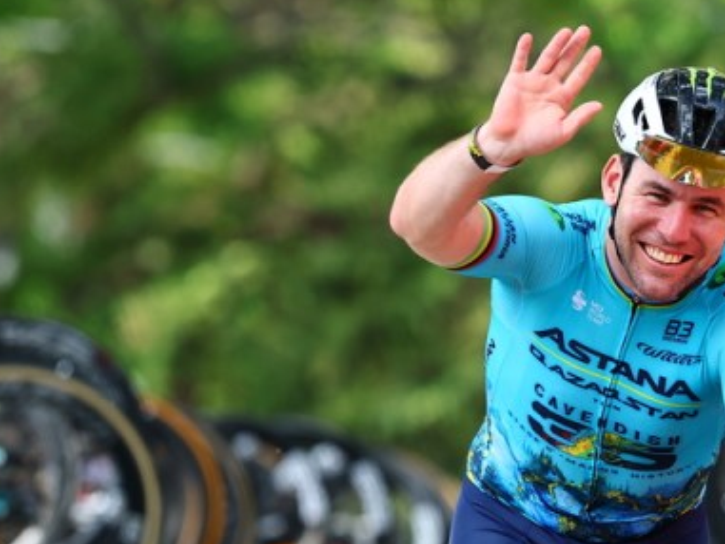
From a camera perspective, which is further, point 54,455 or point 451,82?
point 451,82

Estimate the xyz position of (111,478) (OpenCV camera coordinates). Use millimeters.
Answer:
(-790, 649, 20777)

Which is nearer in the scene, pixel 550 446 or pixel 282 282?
pixel 550 446

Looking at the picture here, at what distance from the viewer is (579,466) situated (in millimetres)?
13076

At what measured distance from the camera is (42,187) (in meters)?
55.2

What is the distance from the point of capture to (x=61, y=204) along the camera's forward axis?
62.3m

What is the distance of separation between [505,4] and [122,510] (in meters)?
41.4

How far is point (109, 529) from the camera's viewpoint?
67.3 feet

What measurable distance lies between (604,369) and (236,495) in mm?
10896

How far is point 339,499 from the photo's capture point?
2807 cm

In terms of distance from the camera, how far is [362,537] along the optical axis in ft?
92.0

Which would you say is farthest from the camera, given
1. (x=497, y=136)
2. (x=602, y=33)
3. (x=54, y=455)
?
(x=602, y=33)

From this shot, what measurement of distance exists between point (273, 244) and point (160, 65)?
8.17m

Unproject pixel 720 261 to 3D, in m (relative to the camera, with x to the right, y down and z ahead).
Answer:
(0.71, -0.02, 13.08)

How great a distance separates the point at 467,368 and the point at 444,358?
97 cm

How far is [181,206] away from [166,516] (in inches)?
1524

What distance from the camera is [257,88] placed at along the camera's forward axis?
59.7m

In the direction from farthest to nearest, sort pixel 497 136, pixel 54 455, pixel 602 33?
1. pixel 602 33
2. pixel 54 455
3. pixel 497 136

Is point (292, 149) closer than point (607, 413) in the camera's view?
No

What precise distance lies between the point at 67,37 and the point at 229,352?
28.4ft

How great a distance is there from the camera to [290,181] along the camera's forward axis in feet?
207

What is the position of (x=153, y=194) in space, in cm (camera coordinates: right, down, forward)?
(-195, -72, 6156)

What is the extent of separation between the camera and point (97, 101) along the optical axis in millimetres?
54546
